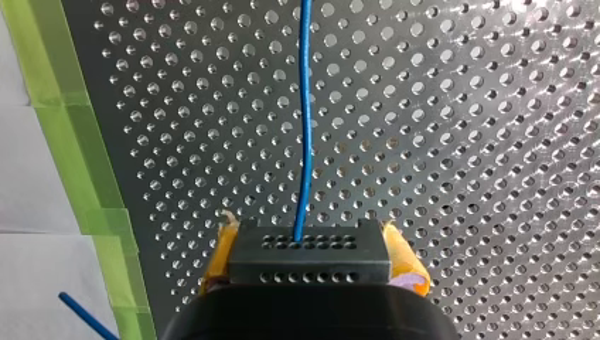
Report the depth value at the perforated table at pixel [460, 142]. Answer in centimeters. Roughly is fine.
Estimated at 32 centimeters.

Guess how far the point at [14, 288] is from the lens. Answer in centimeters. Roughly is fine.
I'd estimate 43 centimeters.

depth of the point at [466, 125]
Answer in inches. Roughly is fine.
13 inches.

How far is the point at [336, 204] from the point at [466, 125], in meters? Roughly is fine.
approx 0.12 meters

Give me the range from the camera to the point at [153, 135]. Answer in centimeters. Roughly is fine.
Estimated at 35 centimeters.

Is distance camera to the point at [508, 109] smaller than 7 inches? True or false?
false

